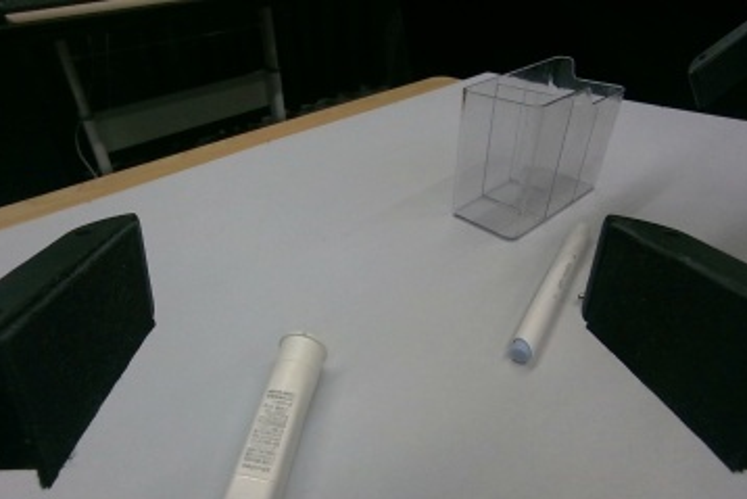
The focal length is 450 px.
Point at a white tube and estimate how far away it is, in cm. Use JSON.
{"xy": [257, 483], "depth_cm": 18.3}
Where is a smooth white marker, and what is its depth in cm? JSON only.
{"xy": [531, 330], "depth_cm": 24.9}
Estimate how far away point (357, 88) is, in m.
2.84
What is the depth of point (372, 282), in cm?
31.1
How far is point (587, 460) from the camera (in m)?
0.20
